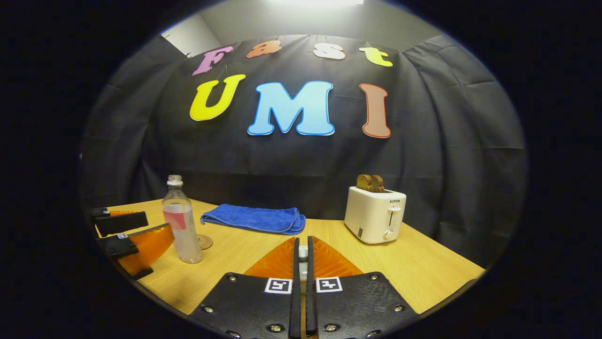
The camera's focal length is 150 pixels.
The spot at pixel 388,267 — depth (millimetres)? Reply in plain English. -> The distance between the lens and the spot at pixel 388,267 is 223 mm.
Tell me the distance from the viewpoint to the spot at pixel 357,239. Measure in millimetres. Reply in plain English. -> The spot at pixel 357,239 appears at a camera distance of 385 mm.
What's the depth of the spot at pixel 257,251 in this frame (millimetres)? Reply in plain English. -> In camera coordinates, the spot at pixel 257,251 has a depth of 302 mm.
What's the camera's distance to the spot at pixel 414,254 (millimetres)? Reply in plain English. -> The spot at pixel 414,254 lies at roughly 245 mm from the camera.
